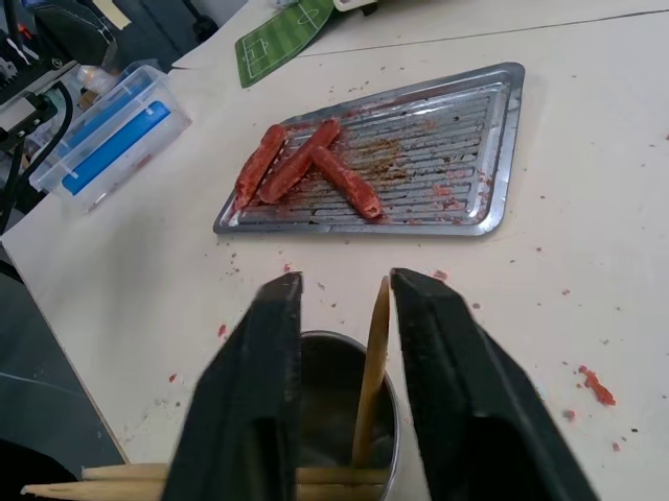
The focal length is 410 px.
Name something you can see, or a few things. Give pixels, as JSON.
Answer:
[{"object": "clear plastic box", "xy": [111, 130]}]

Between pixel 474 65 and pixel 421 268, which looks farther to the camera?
pixel 474 65

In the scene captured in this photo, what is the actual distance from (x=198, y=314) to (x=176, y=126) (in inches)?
13.03

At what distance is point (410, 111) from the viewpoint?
0.321 m

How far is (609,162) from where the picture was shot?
8.38 inches

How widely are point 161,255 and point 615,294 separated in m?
0.345

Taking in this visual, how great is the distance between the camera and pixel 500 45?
1.064 ft

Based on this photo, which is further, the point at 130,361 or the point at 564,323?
the point at 130,361

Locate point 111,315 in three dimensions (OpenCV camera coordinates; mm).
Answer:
(-188, 58, 360)

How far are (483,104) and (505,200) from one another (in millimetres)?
92

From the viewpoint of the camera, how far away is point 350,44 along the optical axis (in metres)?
0.462

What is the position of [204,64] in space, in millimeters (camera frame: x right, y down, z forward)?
(-203, -308, 683)

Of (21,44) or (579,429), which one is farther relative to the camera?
(21,44)

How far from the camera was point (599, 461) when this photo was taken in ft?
0.464

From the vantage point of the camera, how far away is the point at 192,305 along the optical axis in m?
0.312

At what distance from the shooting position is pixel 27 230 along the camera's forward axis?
2.069 feet

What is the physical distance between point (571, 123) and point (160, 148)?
47.5cm

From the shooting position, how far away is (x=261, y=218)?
12.97 inches
